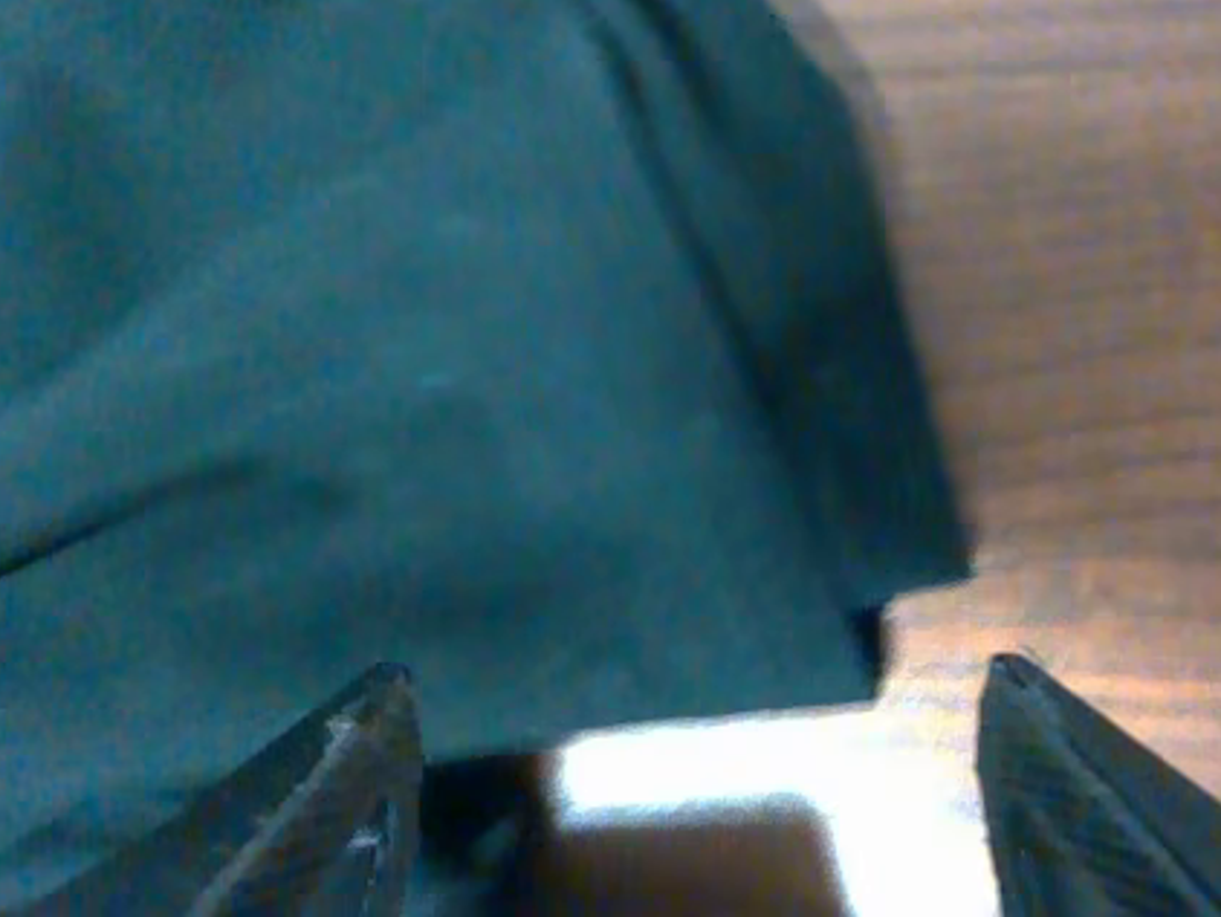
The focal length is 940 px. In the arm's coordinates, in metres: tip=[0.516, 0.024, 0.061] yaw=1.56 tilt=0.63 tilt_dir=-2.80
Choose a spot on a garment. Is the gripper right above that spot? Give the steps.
Garment: pixel (415, 380)
Where the gripper would land: (788, 659)
Error right in the picture ~ -0.071 m
Error up in the picture ~ 0.049 m
Picture right, in the arm's axes = (cos(yaw), sin(yaw)) = (cos(1.56), sin(1.56)) = (0.011, 1.000)
Picture up, in the arm's axes = (-sin(yaw), cos(yaw)) = (-1.000, 0.011)
Move = error right * picture right + error up * picture up = -0.071 * (0.011, 1.000) + 0.049 * (-1.000, 0.011) = (-0.050, -0.070) m
Target = tip + move = (0.516, 0.024) + (-0.050, -0.070) = (0.466, -0.046) m
Distance to move = sqrt((-0.050)**2 + (-0.070)**2) = 0.086 m
Lined up (within 0.02 m)? 0.086 >= 0.02, so no
